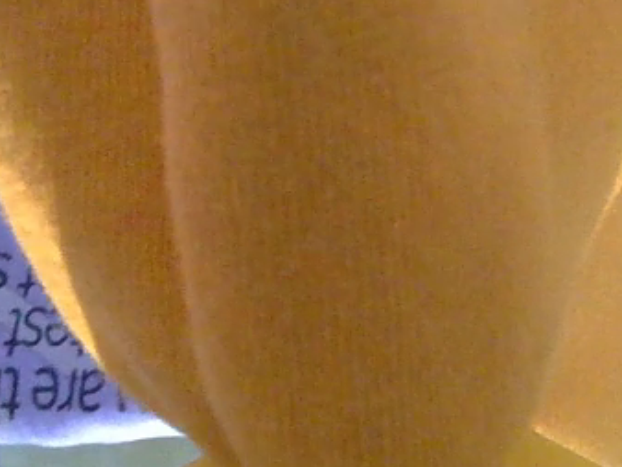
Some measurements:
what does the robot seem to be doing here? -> It seems to be handling clothes or other cloth items, maybe to fold them.
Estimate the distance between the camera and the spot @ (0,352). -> 27.2 centimetres.
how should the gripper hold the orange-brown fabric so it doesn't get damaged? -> gently, without yanking it
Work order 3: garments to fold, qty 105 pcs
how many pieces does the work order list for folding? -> 105 pcs
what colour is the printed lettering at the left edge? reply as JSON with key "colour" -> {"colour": "black"}
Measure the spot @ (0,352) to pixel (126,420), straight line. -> 6.2 centimetres.
